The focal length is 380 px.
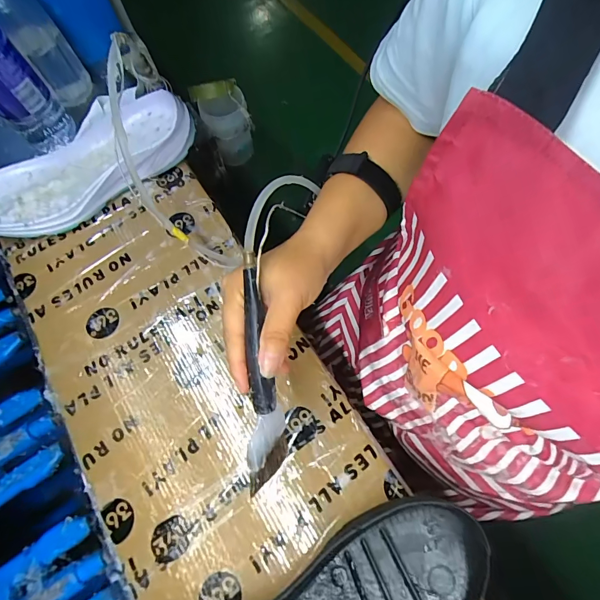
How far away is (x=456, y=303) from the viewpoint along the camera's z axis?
8.74 inches

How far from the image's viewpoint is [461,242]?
209mm

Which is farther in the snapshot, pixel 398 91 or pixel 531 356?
pixel 398 91

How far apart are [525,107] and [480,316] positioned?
0.11 meters

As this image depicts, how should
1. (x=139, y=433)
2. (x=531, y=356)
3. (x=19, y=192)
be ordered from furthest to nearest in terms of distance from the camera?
(x=19, y=192) > (x=139, y=433) > (x=531, y=356)

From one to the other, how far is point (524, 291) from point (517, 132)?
3.04 inches

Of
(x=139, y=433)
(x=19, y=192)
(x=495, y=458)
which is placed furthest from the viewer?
(x=19, y=192)

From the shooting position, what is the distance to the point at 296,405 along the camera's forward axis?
14.51 inches

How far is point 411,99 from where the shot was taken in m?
0.29

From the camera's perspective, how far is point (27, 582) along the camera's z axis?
0.37m

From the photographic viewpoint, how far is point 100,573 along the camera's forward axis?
0.37 meters

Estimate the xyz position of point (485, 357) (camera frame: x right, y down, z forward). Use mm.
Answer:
(103, 31, 214)

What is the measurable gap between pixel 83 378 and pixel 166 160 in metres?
0.26

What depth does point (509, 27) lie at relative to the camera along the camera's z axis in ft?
0.59

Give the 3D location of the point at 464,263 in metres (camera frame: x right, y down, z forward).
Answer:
(0.092, -0.021, 0.210)

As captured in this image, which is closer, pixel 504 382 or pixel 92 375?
pixel 504 382

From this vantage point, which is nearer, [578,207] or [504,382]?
[578,207]

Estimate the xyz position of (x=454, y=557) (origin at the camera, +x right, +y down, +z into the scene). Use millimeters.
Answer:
(118, 194, 306)

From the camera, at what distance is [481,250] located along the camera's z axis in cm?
20.0

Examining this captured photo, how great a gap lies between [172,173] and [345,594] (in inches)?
17.70

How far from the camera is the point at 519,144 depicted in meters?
0.17

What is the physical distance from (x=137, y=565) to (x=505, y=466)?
0.32 metres

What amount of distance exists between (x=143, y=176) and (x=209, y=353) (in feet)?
0.75
